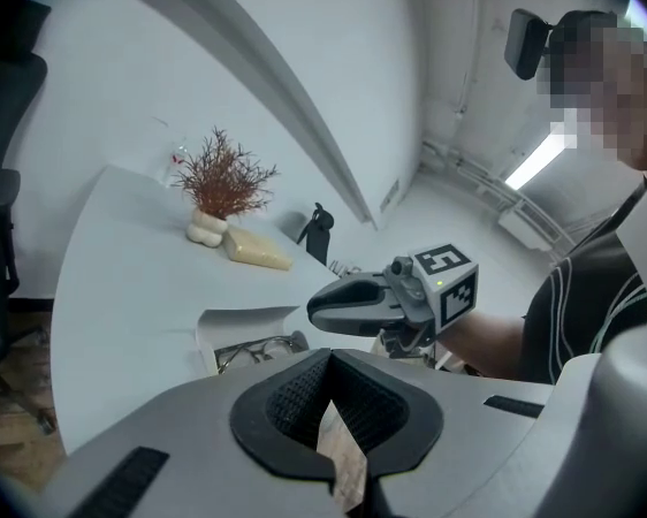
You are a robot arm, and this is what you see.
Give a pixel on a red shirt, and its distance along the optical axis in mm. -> not in frame
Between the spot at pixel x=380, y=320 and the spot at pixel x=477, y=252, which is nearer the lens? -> spot at pixel x=380, y=320
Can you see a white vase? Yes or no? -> yes
